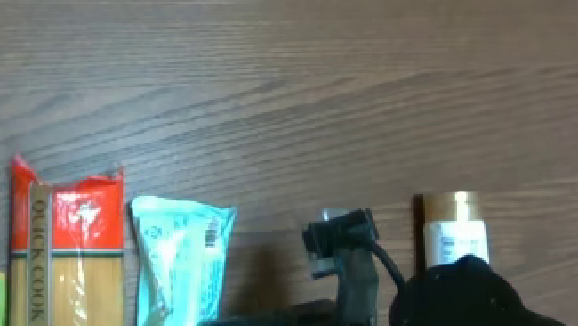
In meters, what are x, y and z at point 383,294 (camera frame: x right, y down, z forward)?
(0.078, 0.113, 0.516)

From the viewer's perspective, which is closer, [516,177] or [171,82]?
[171,82]

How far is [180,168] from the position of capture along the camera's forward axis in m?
0.46

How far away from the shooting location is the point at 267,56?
514mm

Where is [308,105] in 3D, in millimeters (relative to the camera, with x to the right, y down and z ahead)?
(15, -51, 522)

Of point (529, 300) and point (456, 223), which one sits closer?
point (456, 223)

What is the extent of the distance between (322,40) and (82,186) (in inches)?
10.47

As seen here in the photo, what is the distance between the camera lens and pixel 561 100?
654 millimetres

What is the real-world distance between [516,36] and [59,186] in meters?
0.50

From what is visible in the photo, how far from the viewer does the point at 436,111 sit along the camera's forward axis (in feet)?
1.91

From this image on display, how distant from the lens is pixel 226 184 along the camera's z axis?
1.564ft

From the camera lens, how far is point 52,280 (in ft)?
1.21

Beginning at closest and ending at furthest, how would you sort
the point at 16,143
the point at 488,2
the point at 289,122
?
the point at 16,143 → the point at 289,122 → the point at 488,2

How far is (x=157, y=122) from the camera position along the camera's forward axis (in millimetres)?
459

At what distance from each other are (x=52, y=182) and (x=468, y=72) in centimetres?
41.7

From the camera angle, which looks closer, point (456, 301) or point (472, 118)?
point (456, 301)

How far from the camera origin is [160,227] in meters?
0.42

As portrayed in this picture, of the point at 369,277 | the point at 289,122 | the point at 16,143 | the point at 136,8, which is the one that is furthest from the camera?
the point at 289,122

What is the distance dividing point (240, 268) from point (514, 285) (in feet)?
0.91

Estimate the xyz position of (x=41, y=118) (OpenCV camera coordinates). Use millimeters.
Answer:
(-190, -34, 420)

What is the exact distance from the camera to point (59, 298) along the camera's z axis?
36.9 cm

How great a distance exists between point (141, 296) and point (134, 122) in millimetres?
137

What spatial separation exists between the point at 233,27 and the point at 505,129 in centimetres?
29.8
